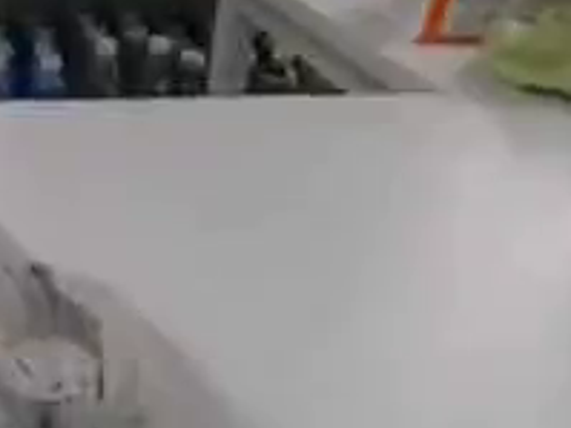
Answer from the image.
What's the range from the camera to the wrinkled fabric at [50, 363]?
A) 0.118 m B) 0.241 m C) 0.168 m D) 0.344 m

D

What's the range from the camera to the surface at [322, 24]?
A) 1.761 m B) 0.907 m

B

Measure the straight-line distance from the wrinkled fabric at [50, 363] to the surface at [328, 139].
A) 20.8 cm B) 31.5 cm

B

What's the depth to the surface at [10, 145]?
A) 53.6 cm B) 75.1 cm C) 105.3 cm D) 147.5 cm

A

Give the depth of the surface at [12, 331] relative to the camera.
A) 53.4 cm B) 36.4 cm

B

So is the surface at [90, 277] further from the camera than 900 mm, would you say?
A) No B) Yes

A

